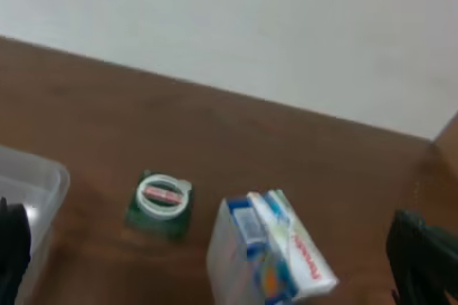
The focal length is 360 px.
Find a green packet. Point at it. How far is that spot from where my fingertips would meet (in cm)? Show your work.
Where the fingertips would meet: at (207, 236), depth ~ 9.5 cm
Green packet: at (162, 198), depth ~ 38.8 cm
Ahead = object depth - fingertip depth = 38.8 - 9.5 = 29.3 cm
Right of the fingertips ~ -4.8 cm
Down from the fingertips ~ 6.7 cm
Distance = sqrt(ahead**2 + right**2 + down**2) = sqrt(29.3**2 + (-4.8)**2 + 6.7**2) = 30.4 cm
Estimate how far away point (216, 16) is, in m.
0.56
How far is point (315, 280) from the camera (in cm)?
34.7
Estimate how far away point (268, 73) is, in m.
0.61
